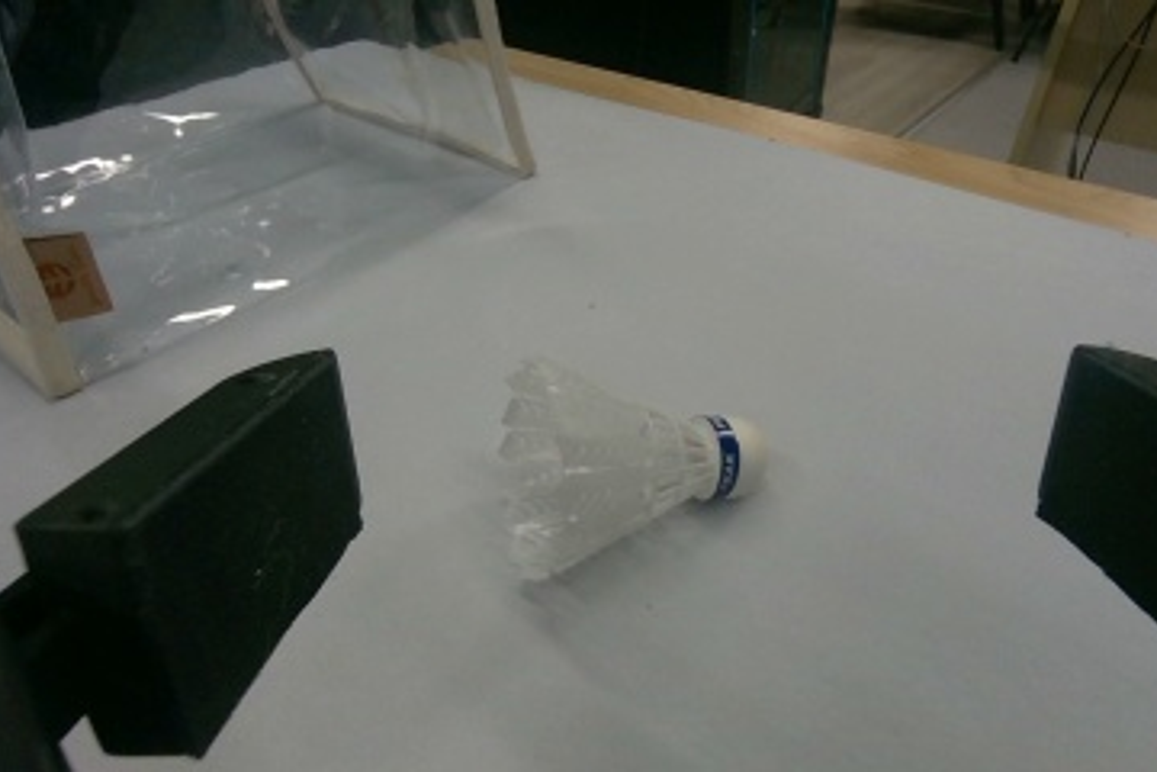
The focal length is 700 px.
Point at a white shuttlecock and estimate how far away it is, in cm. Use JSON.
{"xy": [612, 468], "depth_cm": 18.9}
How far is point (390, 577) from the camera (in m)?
0.20
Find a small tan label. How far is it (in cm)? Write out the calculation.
Position in the image: (69, 271)
Endpoints: (53, 235), (88, 318)
Apparent size = √((88 − 53)² + (318 − 235)²) = 90 px
True size ≈ 3.1 cm
Distance from the camera = focal length × true size ÷ apparent size = 700 × 3.1 ÷ 90 = 24.1 cm
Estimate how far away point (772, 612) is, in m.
0.19
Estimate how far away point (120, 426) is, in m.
0.25
